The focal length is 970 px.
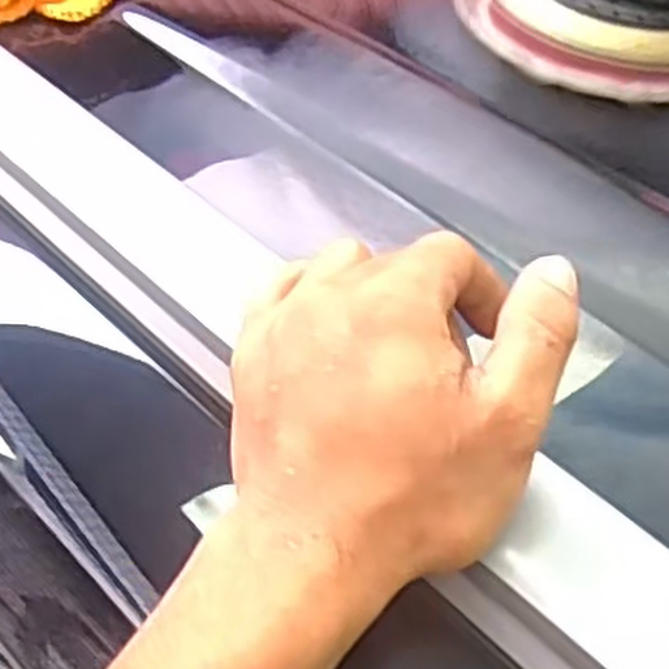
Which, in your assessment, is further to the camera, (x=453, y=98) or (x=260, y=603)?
(x=453, y=98)

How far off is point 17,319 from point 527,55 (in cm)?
30.0

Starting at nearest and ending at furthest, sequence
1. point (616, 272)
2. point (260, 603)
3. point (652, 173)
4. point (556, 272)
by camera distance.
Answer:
point (260, 603) → point (556, 272) → point (616, 272) → point (652, 173)

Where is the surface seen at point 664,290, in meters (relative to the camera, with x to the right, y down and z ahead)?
(0.135, -0.018, 0.410)

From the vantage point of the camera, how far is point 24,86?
444 millimetres

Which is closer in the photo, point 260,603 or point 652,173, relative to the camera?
point 260,603

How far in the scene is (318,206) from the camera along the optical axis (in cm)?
43.5

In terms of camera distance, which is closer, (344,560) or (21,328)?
(344,560)

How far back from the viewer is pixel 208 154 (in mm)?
456

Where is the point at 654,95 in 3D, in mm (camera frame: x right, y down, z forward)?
(159, -120, 491)

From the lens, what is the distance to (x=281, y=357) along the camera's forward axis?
0.311 meters

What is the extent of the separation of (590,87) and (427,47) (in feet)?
0.287

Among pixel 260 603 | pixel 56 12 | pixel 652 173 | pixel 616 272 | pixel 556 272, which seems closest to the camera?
pixel 260 603

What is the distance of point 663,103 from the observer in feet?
1.597

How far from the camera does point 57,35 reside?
521mm

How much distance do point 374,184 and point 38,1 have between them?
0.236 metres

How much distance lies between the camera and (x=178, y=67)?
50.4 centimetres

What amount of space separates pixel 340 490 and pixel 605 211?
216mm

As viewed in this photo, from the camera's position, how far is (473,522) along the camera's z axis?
0.286 m

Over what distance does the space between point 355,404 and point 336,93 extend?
23.6 cm

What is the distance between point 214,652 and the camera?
264mm

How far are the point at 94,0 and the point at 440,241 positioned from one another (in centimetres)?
31.8

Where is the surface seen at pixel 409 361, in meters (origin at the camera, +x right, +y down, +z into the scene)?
(0.021, 0.008, 0.284)
